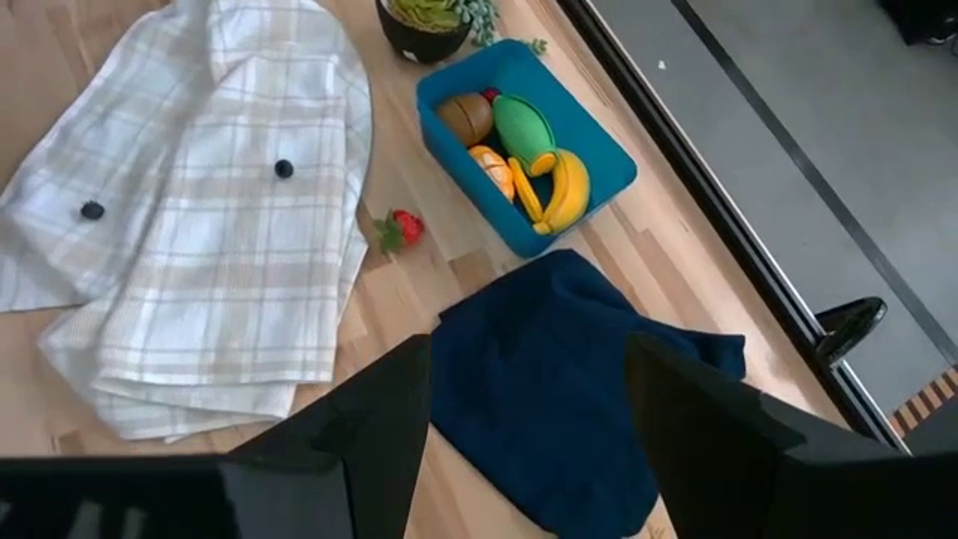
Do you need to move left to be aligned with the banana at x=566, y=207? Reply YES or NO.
NO.
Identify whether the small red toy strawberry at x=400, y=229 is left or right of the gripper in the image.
Left.
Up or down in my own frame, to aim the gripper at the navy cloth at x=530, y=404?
Down.
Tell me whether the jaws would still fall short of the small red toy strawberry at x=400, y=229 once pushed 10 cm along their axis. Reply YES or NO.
YES.
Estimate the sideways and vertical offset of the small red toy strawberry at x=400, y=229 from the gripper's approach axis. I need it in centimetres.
9 cm left, then 6 cm down.
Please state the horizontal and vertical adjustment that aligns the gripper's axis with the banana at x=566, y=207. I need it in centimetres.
6 cm right, then 5 cm down.
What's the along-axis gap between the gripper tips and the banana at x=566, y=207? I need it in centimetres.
35 cm.
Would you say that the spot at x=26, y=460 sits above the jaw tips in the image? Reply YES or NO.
NO.
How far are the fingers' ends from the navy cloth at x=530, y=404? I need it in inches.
12 in.
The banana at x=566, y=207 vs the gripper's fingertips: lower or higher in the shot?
Higher.
